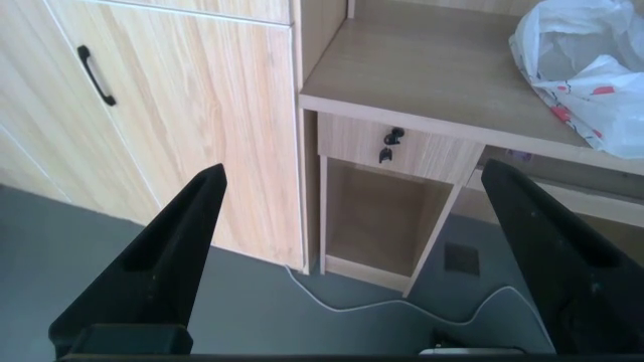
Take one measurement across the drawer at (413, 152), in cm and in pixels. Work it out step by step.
True size ~ 28.3 cm
Edges: (318, 133), (475, 165)
Apparent size = sqrt((475 - 318)**2 + (165 - 133)**2) = 160 px
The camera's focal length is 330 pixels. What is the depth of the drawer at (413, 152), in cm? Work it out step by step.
Depth = focal length * true size / apparent size = 330 * 28.3 / 160 = 58.4 cm
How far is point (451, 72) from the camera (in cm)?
60.1
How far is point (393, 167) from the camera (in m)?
0.618
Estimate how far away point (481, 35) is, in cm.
69.8
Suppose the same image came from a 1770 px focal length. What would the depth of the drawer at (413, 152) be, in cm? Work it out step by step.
Depth = focal length * true size / apparent size = 1770 * 28.3 / 160 = 313.1 cm
